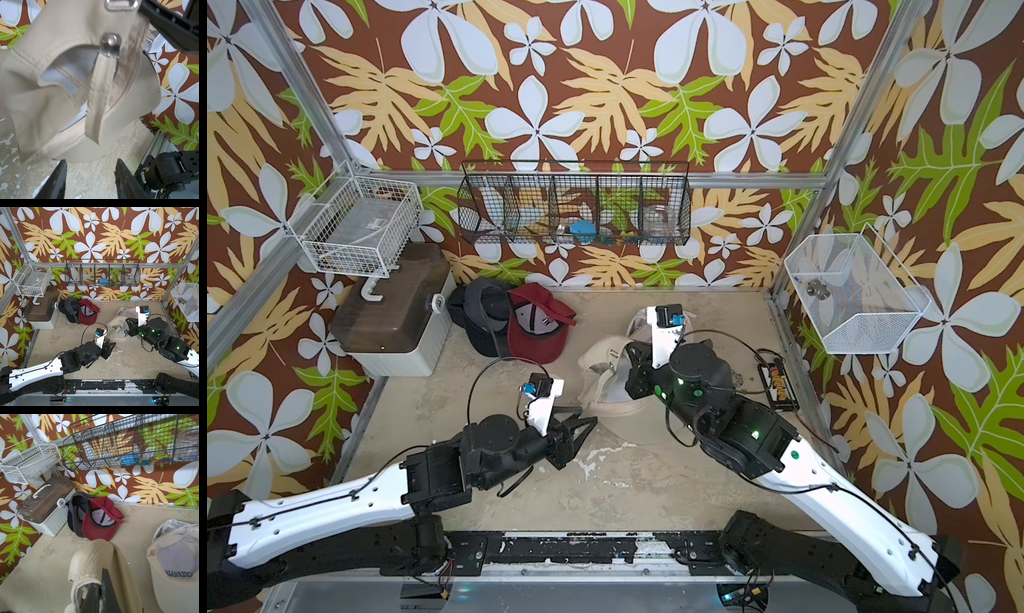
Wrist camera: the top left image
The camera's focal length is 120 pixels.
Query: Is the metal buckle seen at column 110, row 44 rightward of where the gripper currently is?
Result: Yes.
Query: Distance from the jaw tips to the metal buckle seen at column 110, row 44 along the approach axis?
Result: 0.043 m.
